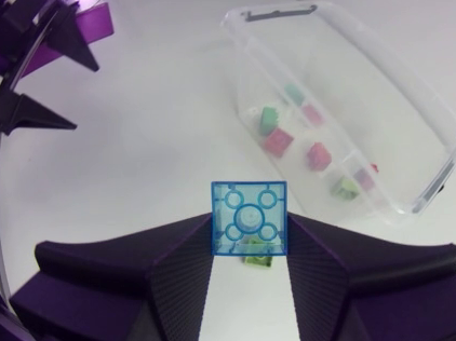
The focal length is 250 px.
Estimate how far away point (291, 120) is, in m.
0.243
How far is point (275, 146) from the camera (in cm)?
31.6
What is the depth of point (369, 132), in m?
0.342
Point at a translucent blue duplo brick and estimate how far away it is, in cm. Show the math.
Position in the image: (249, 219)
Edges: (249, 181), (249, 256)
Apparent size = 256 - 181 = 75 px
Actual size: about 3.1 cm
Depth = focal length * actual size / apparent size = 250 * 3.1 / 75 = 10.3 cm
